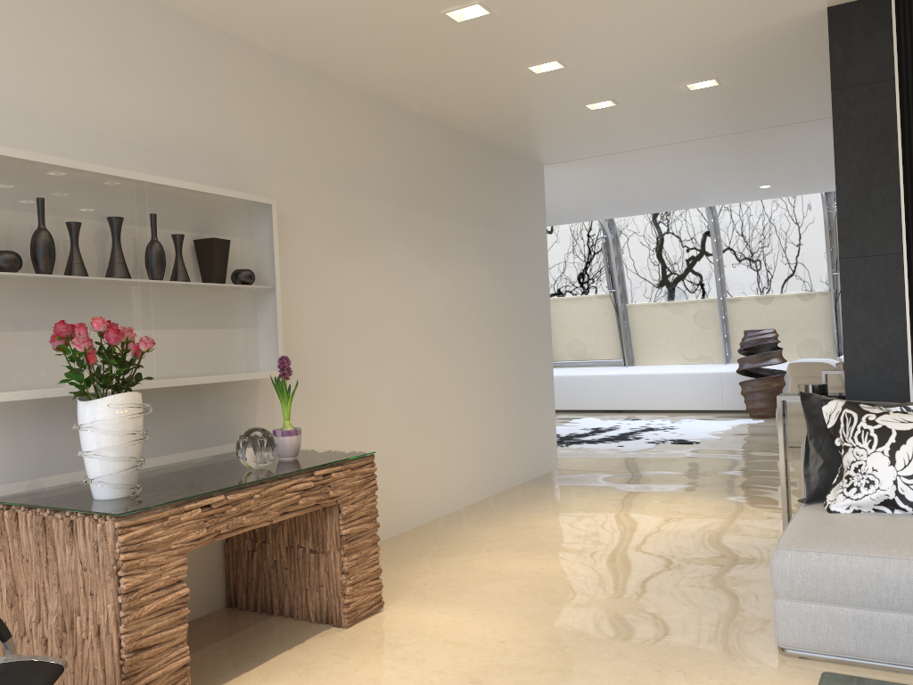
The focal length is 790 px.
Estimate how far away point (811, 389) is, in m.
4.349
